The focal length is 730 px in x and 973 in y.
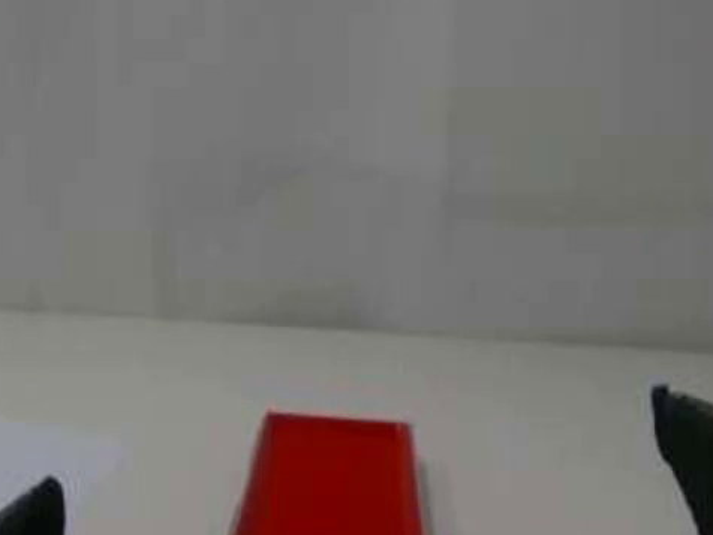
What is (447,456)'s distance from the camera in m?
0.442

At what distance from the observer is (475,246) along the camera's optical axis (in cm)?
60.6

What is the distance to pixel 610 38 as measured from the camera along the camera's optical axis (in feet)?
1.918

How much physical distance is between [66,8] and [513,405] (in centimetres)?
40.5

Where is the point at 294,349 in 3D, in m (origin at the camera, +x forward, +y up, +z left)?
(0.571, -0.049, 0.050)

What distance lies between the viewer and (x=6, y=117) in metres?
0.573

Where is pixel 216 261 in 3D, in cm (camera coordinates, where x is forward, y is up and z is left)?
(60.0, 0.3, 11.7)

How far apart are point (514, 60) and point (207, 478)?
348mm

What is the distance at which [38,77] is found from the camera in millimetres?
569

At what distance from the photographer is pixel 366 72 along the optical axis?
58.1 centimetres

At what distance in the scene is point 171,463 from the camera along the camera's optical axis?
40.5 cm

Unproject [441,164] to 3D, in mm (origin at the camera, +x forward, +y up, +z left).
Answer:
(594, 61, -67)

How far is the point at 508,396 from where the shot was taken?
1.718 feet

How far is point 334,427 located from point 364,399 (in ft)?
0.296

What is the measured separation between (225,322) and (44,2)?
235mm

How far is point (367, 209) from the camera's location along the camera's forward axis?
59.8 cm

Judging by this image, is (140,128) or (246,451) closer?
(246,451)

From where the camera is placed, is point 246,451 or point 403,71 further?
point 403,71

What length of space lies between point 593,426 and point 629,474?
2.16 inches

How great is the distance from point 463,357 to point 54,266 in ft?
1.121

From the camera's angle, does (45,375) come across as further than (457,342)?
No
